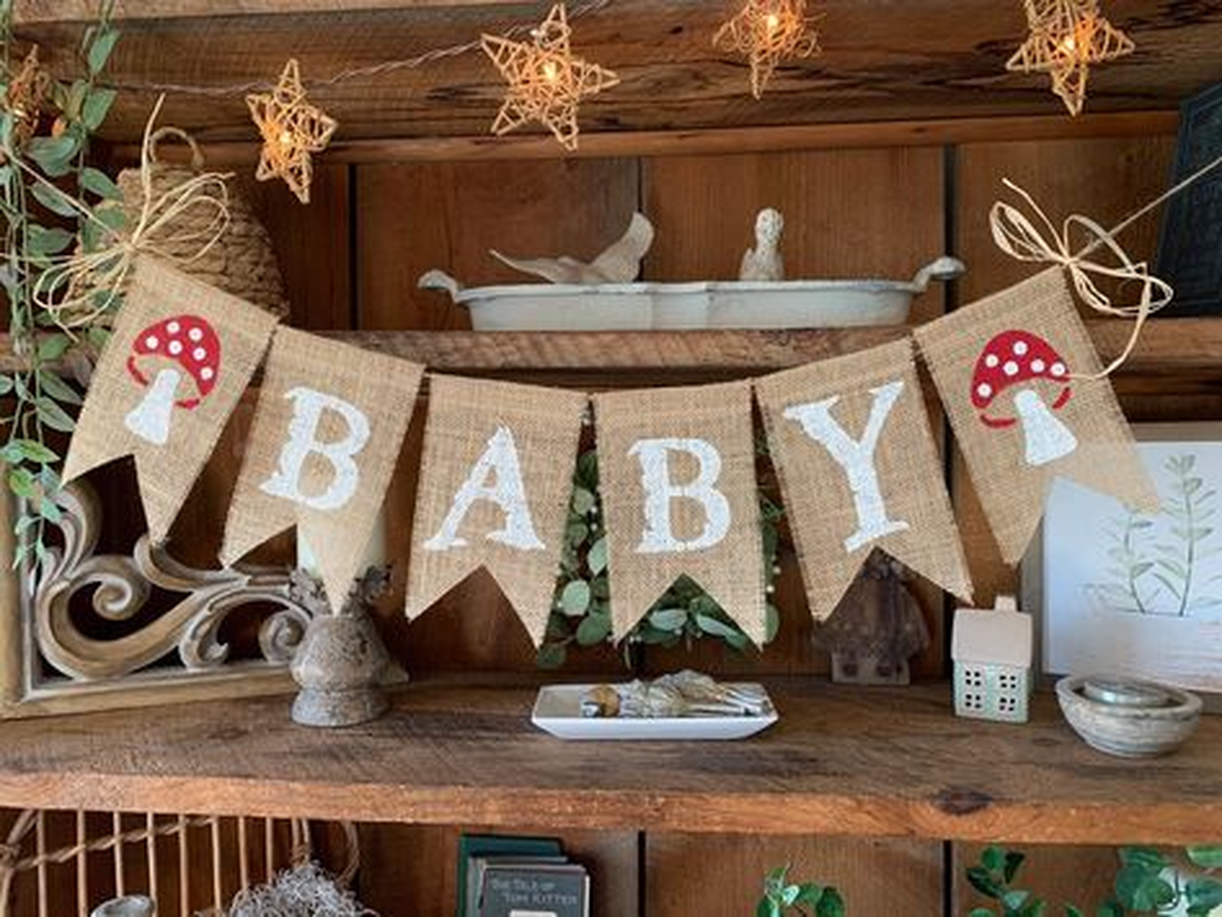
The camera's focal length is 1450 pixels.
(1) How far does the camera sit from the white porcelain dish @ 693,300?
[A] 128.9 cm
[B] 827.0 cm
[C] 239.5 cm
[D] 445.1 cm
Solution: [A]
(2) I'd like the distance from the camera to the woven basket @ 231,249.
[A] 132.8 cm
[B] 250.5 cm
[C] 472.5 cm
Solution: [A]
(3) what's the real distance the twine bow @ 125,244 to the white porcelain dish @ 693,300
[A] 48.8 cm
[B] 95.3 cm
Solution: [A]
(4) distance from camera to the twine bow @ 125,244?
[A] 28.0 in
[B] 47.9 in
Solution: [B]
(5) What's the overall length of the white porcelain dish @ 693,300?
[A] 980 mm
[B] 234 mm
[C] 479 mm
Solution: [C]
